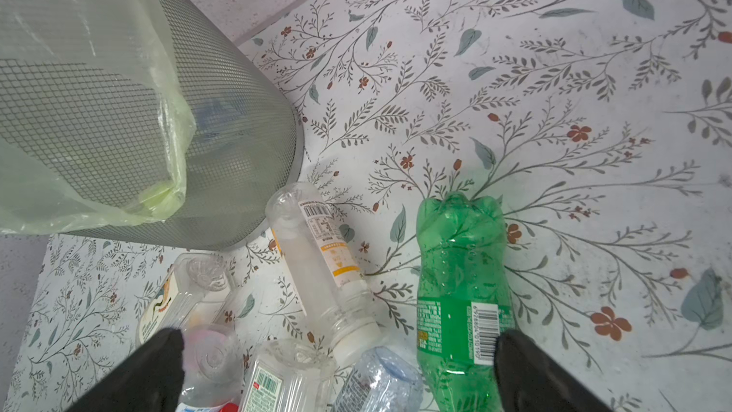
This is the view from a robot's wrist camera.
From the camera's perspective, should a hand pushing the green bottle seen at (458, 308) sideways away from the gripper start on its right or left side?
Answer: left
With the camera's rightward direction counted as positive, is the sideways correction the gripper needs to line up with the green bottle seen at (458, 308) positive or negative?
Answer: positive
